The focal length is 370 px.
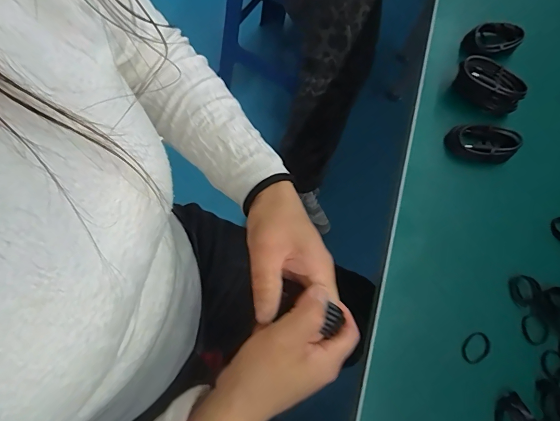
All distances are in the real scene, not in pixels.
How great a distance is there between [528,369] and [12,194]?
1.351 ft

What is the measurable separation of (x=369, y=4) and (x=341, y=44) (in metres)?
0.09

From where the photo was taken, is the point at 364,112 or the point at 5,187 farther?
the point at 364,112

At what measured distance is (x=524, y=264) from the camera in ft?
1.22

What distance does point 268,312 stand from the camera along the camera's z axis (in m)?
0.27

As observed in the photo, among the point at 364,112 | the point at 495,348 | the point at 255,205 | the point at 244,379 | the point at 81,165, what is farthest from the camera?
the point at 364,112

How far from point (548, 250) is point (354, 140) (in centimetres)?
106.1

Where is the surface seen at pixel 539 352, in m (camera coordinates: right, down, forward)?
(0.238, 0.130, 0.342)

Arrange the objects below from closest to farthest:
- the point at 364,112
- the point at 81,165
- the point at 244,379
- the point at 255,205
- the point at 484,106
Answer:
1. the point at 81,165
2. the point at 244,379
3. the point at 255,205
4. the point at 484,106
5. the point at 364,112

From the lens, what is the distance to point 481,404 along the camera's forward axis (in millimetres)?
330

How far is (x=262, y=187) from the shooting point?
1.031 feet

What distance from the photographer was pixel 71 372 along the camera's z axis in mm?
174

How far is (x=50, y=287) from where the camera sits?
6.58 inches

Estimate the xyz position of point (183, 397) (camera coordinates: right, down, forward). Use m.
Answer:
(-0.069, 0.134, 0.269)

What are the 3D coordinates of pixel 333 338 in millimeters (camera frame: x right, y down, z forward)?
(40, 95, 278)

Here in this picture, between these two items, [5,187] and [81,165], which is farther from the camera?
[81,165]

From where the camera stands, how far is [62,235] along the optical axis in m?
0.17

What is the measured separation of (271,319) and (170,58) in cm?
24.6

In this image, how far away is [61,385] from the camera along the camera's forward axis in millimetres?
172

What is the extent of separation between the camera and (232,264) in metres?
0.48

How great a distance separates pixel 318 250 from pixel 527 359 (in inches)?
9.06

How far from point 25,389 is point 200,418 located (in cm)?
12.3

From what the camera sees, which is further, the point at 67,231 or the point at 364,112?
the point at 364,112
